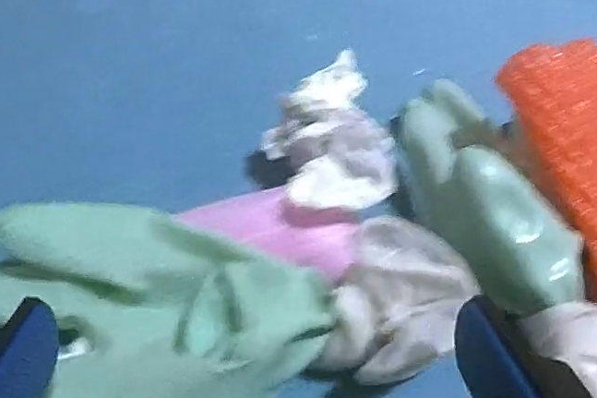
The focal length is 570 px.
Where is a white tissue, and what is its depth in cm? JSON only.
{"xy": [404, 287], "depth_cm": 14.4}
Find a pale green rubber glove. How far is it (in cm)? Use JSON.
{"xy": [522, 254], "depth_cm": 15.6}
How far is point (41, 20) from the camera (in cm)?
29.9
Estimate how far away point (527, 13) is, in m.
0.345
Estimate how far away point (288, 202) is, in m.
0.167
